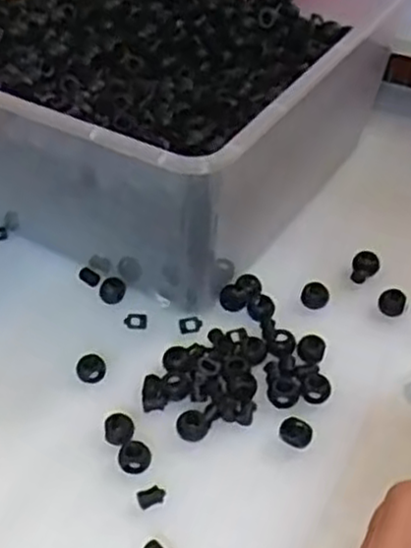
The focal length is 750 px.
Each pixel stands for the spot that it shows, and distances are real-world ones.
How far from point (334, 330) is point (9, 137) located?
0.232 meters

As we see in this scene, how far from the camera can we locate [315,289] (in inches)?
19.40

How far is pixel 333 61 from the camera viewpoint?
44.5cm

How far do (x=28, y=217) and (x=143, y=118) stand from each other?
0.110 metres

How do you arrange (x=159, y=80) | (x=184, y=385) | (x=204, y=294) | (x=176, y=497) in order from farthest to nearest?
(x=159, y=80) → (x=204, y=294) → (x=184, y=385) → (x=176, y=497)

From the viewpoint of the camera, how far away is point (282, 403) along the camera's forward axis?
43.0cm

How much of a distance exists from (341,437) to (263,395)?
0.162 ft

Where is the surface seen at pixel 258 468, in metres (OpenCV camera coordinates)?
(0.028, 0.106, 0.404)

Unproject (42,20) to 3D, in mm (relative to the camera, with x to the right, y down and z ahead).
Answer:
(-121, -187, 554)

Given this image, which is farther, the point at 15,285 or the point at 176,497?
the point at 15,285

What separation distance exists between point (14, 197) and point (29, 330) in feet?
0.324

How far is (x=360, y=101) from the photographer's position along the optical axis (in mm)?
663

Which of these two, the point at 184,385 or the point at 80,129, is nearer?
the point at 80,129

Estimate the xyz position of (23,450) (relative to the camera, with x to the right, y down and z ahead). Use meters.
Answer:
(-0.104, 0.101, 0.418)

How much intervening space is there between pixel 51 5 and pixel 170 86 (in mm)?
121

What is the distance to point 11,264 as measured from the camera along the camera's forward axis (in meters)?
0.524

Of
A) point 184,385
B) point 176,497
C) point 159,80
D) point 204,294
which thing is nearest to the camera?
point 176,497

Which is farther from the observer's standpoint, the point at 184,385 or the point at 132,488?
the point at 184,385

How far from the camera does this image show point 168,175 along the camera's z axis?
1.266ft

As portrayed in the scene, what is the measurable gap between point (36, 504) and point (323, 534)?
0.499 feet

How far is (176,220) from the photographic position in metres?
0.429

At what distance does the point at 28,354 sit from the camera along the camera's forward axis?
47.1 centimetres

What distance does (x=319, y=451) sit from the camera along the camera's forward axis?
1.354 ft
